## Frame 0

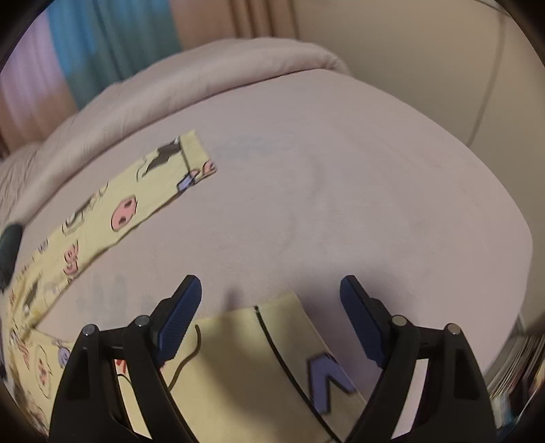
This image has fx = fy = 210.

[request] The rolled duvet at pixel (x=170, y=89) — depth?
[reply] 35.9 cm
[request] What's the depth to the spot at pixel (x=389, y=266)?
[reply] 14.2 cm
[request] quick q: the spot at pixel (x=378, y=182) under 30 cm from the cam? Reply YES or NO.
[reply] YES
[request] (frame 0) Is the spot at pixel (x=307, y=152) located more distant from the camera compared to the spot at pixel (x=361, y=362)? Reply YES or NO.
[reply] YES
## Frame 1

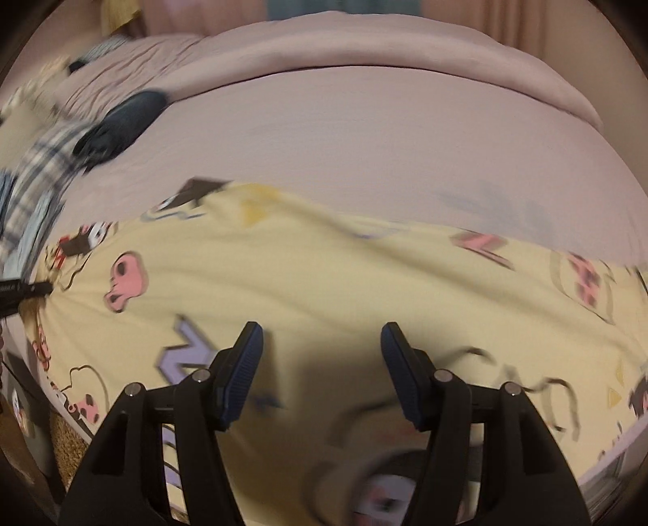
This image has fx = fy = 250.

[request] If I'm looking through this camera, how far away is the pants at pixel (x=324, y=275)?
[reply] 13.4 cm
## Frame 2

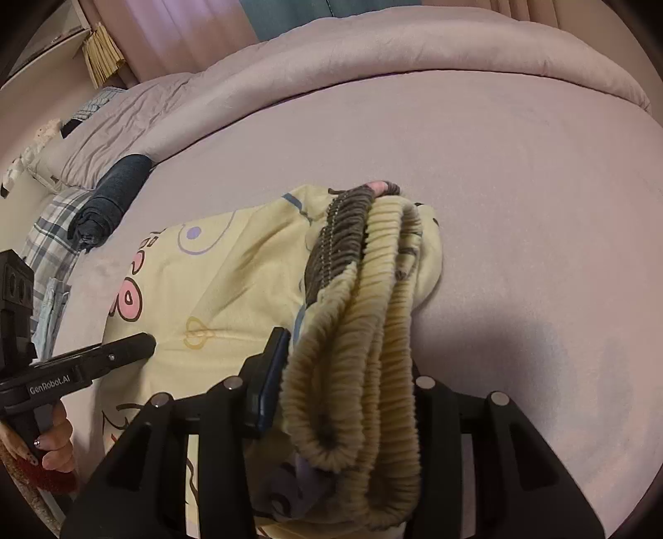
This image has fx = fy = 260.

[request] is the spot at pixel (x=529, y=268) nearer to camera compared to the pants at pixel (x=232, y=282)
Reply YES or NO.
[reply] YES
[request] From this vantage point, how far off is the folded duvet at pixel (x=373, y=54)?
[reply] 27.2 cm
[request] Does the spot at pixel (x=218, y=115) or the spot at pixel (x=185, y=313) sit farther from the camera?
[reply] the spot at pixel (x=218, y=115)
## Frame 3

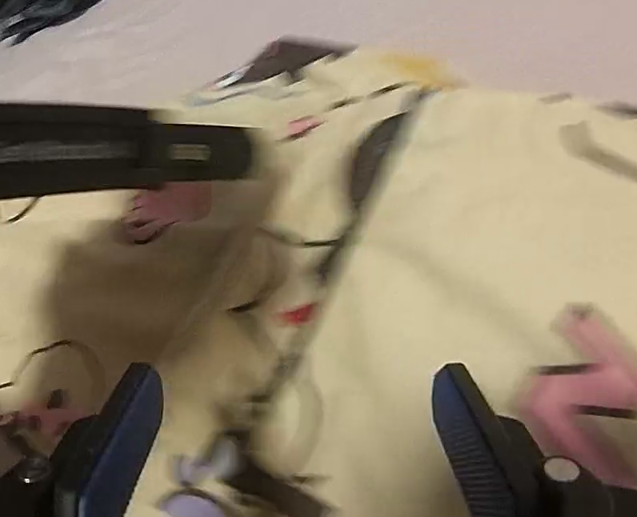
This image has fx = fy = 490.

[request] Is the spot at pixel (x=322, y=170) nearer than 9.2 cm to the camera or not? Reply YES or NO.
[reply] NO
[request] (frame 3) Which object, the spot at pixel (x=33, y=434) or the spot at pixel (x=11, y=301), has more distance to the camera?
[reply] the spot at pixel (x=11, y=301)
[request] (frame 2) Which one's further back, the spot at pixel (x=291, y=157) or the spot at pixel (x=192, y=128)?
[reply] the spot at pixel (x=192, y=128)
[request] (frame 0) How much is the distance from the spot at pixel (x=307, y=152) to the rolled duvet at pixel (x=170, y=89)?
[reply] 37.9 cm
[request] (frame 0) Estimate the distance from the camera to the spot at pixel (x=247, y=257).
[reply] 16.3 cm
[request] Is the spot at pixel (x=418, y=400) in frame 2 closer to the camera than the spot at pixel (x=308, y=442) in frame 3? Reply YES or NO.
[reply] YES
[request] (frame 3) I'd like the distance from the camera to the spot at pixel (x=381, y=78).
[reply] 21.7 cm
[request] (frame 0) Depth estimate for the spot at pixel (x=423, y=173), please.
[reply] 19.2 cm
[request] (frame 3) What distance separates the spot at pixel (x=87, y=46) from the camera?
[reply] 40.9 cm
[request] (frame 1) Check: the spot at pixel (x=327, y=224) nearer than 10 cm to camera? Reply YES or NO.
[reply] NO
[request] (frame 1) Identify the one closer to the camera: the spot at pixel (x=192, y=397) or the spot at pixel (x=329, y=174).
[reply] the spot at pixel (x=192, y=397)
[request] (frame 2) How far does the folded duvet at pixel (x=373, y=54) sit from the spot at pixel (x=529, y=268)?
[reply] 36.8 cm
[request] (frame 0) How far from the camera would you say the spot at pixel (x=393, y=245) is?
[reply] 15.2 cm
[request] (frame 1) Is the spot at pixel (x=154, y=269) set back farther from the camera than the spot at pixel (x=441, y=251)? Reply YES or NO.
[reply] YES
